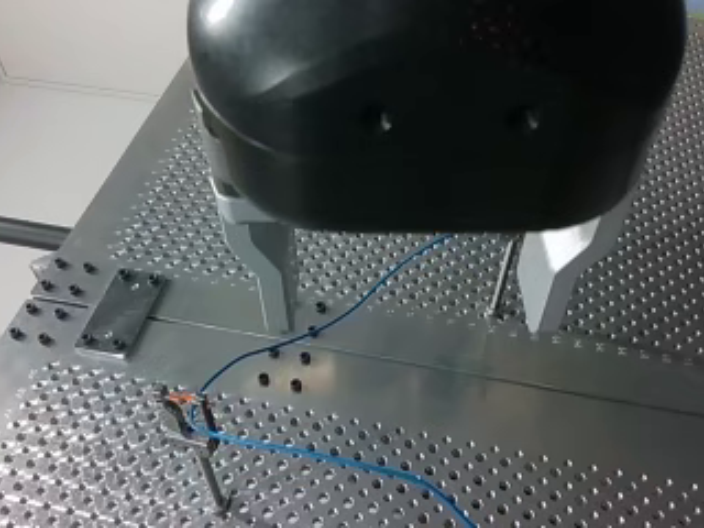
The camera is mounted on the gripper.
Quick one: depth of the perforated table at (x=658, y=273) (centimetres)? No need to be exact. about 68 centimetres
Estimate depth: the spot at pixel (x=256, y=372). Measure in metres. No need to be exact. about 0.60 metres
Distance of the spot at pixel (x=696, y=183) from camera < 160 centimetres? yes
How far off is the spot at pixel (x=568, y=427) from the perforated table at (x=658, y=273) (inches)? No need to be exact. about 9 inches
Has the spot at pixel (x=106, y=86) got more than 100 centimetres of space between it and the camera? yes
